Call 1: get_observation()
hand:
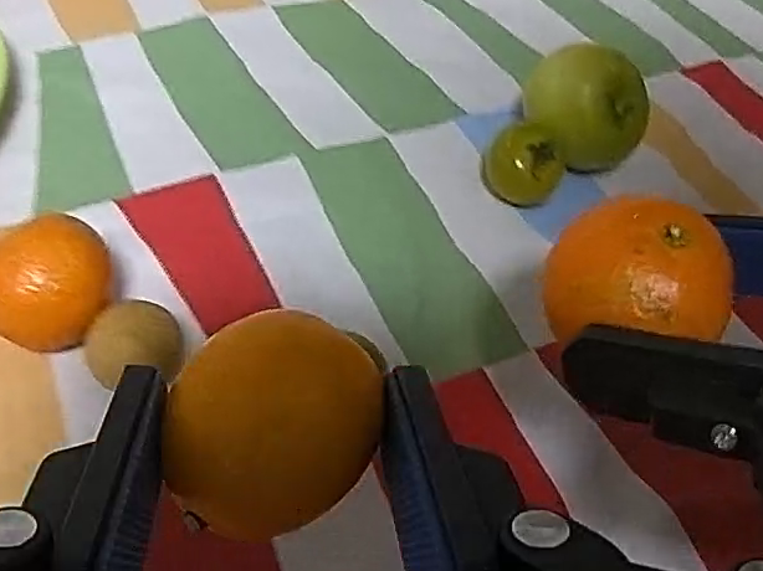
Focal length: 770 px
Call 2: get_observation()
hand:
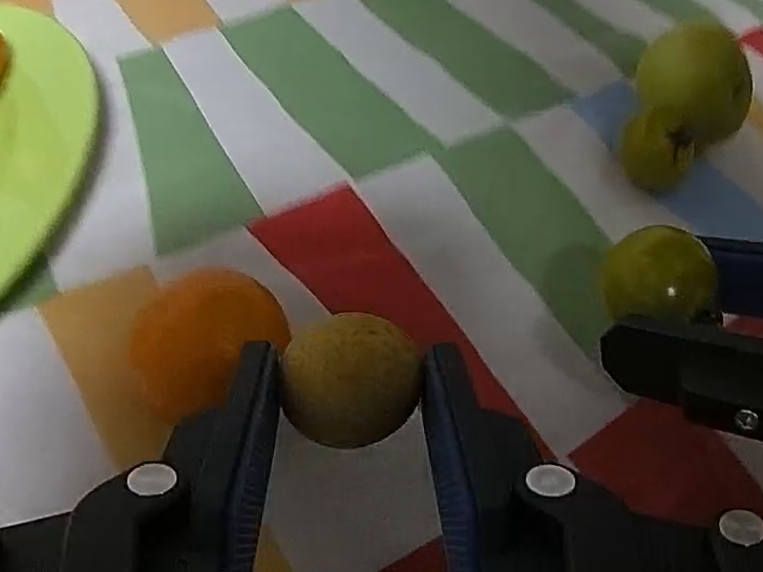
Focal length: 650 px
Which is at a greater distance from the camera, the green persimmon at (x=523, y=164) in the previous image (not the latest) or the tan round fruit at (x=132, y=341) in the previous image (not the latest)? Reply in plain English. the green persimmon
